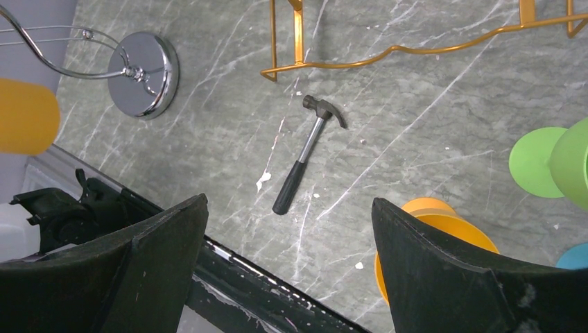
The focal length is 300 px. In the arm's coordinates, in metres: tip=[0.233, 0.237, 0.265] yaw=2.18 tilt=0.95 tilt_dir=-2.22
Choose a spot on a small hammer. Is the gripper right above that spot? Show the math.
Small hammer: at (323, 107)
Where the gripper would land: (373, 182)
Error right in the picture ≈ -0.060 m
Error up in the picture ≈ 0.096 m
Picture right, in the arm's axes = (cos(yaw), sin(yaw)) = (cos(2.18), sin(2.18)) = (-0.572, 0.820)
Picture up, in the arm's axes = (-sin(yaw), cos(yaw)) = (-0.820, -0.572)
Move = error right × picture right + error up × picture up = -0.060 × (-0.572, 0.820) + 0.096 × (-0.820, -0.572) = (-0.044, -0.104) m
New position = tip + move = (0.233, 0.237) + (-0.044, -0.104) = (0.189, 0.133) m
Distance to move = √((-0.044)² + (-0.104)²) = 0.113 m
Lined up (within 0.02 m)? 0.113 ≥ 0.02, so no
